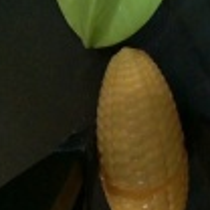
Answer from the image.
Measured from the camera, the closer of the spot at column 27, row 85 and the corn cob at column 146, row 162 is the corn cob at column 146, row 162.
Of the spot at column 194, row 188 and the spot at column 136, row 201, the one nearer the lens is the spot at column 136, row 201.
Of the spot at column 65, row 114 and the spot at column 107, row 4, nearest the camera position is the spot at column 107, row 4.
From the lens, the spot at column 4, row 107 is about 0.162 meters away.
From the viewpoint of this photo, the spot at column 45, row 55 is 0.153 meters away.
distance from the corn cob at column 146, row 162 to the spot at column 194, row 188 is roughly 0.053 meters
